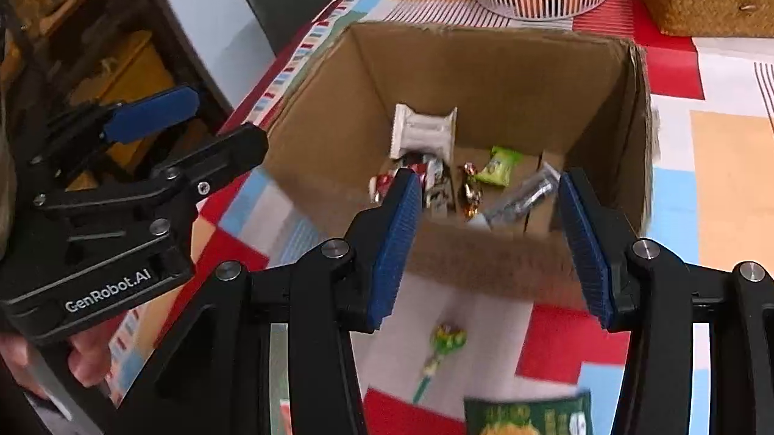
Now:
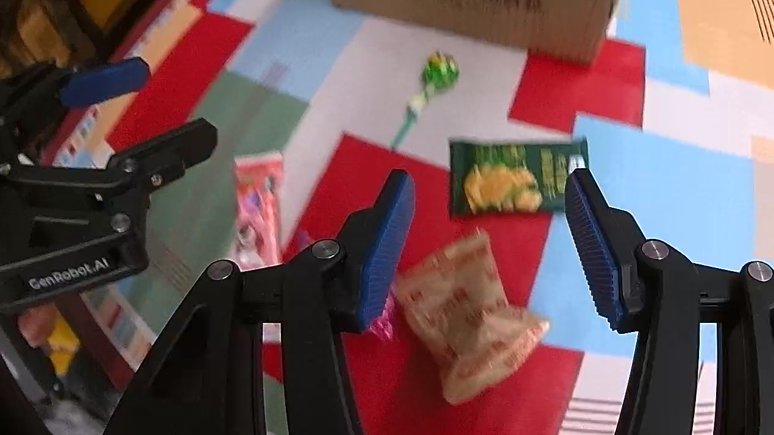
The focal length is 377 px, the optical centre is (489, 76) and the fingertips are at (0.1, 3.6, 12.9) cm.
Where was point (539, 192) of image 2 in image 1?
out of view
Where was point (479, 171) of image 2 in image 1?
[490, 428]
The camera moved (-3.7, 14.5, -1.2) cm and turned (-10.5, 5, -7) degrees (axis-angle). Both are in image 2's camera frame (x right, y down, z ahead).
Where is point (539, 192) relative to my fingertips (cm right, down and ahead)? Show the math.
Match in image 1: out of view, so can't triangulate
Depth by eye ≈ 21.0 cm
Right of the camera ≈ 2.9 cm
Down from the camera ≈ 6.7 cm
From the fingertips = (right, down, depth) − fingertips = (2.9, 6.7, 21.0) − (0.1, 3.6, 12.9) = (2.8, 3.1, 8.1) cm
Would the fingertips close on that exact spot? no
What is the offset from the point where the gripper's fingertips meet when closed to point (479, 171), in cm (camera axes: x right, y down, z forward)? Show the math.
Match in image 1: (490, 428)
Lens distortion: too large to triangulate
Depth by eye ≈ 22.1 cm
Right of the camera = (x − centre x) × depth / focal length = (479 − 489) × 22.1 / 377 = -0.6 cm
Down from the camera = (y − centre y) × depth / focal length = (171 − 76) × 22.1 / 377 = 5.6 cm
From the fingertips = (right, down, depth) − fingertips = (-0.6, 5.6, 22.1) − (0.1, 3.6, 12.9) = (-0.7, 2.0, 9.2) cm
Would the fingertips close on that exact spot? no
